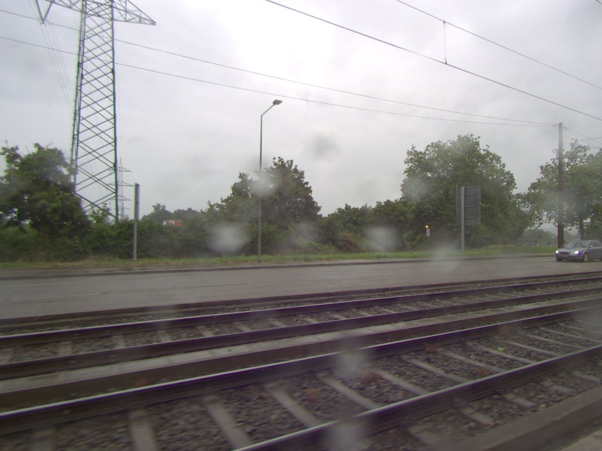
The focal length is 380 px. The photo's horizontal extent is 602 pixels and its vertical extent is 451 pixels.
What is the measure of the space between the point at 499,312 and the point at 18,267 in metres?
10.9

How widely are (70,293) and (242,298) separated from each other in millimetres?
4656

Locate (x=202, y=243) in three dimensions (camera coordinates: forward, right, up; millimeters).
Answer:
(23943, -6045, -1042)

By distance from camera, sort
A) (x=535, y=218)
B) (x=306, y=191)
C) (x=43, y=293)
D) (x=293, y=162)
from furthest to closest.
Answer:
(x=535, y=218) > (x=293, y=162) > (x=306, y=191) > (x=43, y=293)

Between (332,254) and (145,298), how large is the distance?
1789 cm

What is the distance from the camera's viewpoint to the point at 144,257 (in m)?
20.8

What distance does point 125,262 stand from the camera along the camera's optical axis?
63.1ft

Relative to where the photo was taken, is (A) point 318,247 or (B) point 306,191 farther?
(B) point 306,191

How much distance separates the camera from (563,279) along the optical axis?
13114 millimetres

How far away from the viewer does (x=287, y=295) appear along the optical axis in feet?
29.3

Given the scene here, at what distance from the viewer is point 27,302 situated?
9.39 m

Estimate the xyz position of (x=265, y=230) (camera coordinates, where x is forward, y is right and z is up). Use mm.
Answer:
(27319, -2522, -316)

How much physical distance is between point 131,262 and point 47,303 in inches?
443

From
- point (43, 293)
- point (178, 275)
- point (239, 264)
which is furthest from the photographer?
point (239, 264)

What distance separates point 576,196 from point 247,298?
47.4m

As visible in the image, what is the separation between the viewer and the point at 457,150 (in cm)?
5124

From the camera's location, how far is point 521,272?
606 inches

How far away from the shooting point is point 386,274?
14619mm

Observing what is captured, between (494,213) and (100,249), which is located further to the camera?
(494,213)

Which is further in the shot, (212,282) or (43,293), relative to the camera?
(212,282)

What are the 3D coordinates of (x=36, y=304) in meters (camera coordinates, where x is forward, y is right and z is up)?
(8.41, -5.58, -1.60)

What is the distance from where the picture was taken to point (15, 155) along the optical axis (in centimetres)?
1880

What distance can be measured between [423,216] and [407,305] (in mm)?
46002
